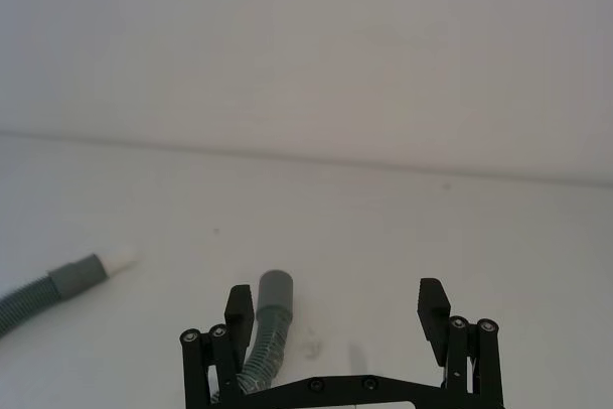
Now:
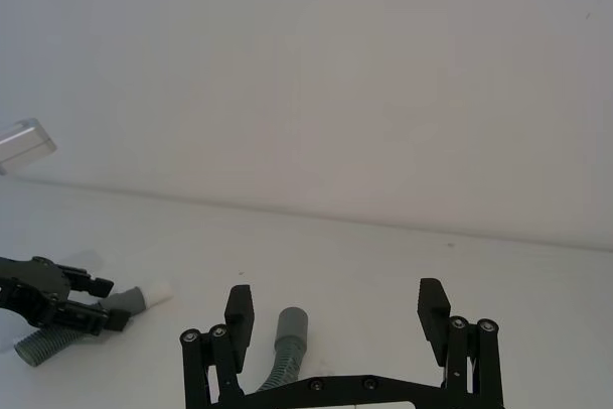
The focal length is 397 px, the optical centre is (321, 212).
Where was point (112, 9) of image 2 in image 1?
out of view
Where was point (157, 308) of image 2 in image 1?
[119, 276]
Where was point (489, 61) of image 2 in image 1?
out of view
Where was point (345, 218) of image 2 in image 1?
[330, 158]
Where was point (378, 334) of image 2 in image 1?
[371, 295]
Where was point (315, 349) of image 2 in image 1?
[301, 316]
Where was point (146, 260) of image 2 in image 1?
[103, 219]
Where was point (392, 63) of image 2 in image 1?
out of view
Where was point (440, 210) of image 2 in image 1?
[435, 146]
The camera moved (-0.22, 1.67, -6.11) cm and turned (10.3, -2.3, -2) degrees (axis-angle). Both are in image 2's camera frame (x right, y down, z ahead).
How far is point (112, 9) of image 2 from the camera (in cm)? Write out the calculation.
In image 1: out of view, so can't triangulate
Depth ≈ 51.1 cm
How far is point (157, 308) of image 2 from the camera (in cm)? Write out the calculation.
In image 1: (119, 276)
Lens distortion: small
Without the rotation = (119, 276) rotated by (-10.3, 2.3, 2) degrees = (127, 343)
Shift in y = 343 - 308 = 35 px
Pixels from centre = 343 - 212 = 131 px
Depth = (focal length · move down - pixels from centre · move ahead) / shift = (397 · 1.67 - 131 · (-6.11)) / 35 = (662.99 - (-800.41)) / 35 = 1463.4 / 35 = 41.8 cm
